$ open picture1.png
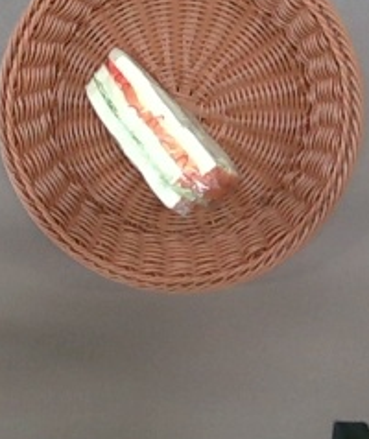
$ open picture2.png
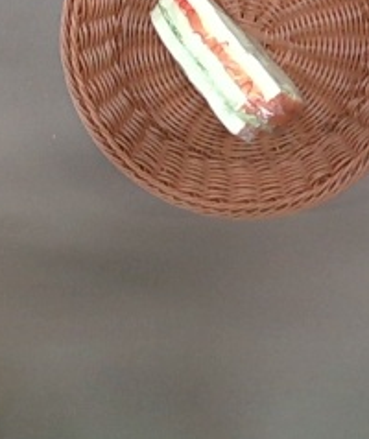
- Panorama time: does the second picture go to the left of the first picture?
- Yes
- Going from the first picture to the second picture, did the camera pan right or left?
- Left
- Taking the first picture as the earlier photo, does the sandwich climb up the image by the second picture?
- Yes
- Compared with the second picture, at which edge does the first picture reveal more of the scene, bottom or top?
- Top
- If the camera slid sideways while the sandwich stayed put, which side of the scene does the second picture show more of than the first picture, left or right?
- Left
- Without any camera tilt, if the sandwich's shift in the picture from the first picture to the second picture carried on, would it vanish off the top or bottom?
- Top
